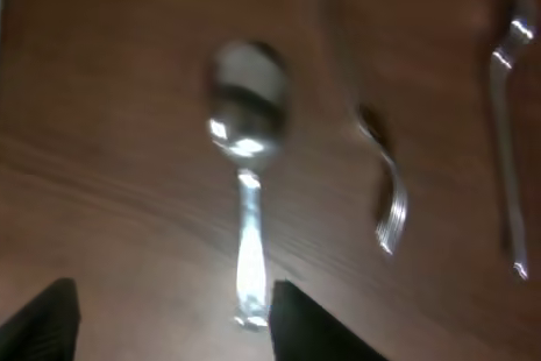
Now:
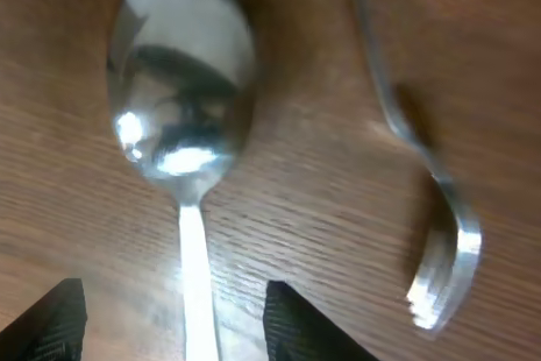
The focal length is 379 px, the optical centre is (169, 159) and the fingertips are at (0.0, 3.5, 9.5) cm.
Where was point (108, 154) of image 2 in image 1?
[203, 144]
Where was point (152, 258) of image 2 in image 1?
[221, 208]
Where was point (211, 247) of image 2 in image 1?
[258, 202]
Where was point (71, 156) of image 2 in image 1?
[180, 145]
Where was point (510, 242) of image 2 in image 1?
[425, 199]
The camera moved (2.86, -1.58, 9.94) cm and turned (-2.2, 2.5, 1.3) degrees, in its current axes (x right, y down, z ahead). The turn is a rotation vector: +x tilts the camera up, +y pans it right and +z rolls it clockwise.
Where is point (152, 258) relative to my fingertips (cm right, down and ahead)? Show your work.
Match in image 1: (221, 208)
Lens distortion: small
With the camera's turn undone = (221, 208) rotated by (2.2, -2.5, -1.3) degrees = (205, 192)
Shift in y = 192 - 258 = -66 px
Pixels from centre = 192 - 159 = 33 px
Depth = (focal length × move down - pixels from centre × move ahead) / shift = (379 × (-1.58) - 33 × 9.94) / (-66) = (-598.82 - 328.02) / (-66) = -926.84 / (-66) = 14.0 cm
Right of the camera = (x - centre x) × depth / focal length = (152 - 169) × 14.0 / 379 = -0.6 cm
Down from the camera = (y - centre y) × depth / focal length = (258 - 159) × 14.0 / 379 = 3.7 cm
From the fingertips = (right, down, depth) - fingertips = (-0.6, 3.7, 14.0) - (0.0, 3.5, 9.5) = (-0.6, 0.2, 4.5) cm
Between the fingers? no
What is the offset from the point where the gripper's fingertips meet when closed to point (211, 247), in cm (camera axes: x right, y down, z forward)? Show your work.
Match in image 1: (258, 202)
Lens distortion: small
With the camera's turn undone = (258, 202) rotated by (2.2, -2.5, -1.3) degrees = (241, 185)
Shift in y = 185 - 247 = -62 px
Pixels from centre = 185 - 159 = 26 px
Depth = (focal length × move down - pixels from centre × move ahead) / shift = (379 × (-1.58) - 26 × 9.94) / (-62) = (-598.82 - 258.44) / (-62) = -857.26 / (-62) = 13.8 cm
Right of the camera = (x - centre x) × depth / focal length = (211 - 169) × 13.8 / 379 = 1.5 cm
Down from the camera = (y - centre y) × depth / focal length = (247 - 159) × 13.8 / 379 = 3.2 cm
From the fingertips = (right, down, depth) - fingertips = (1.5, 3.2, 13.8) - (0.0, 3.5, 9.5) = (1.5, -0.3, 4.3) cm
Between the fingers? no
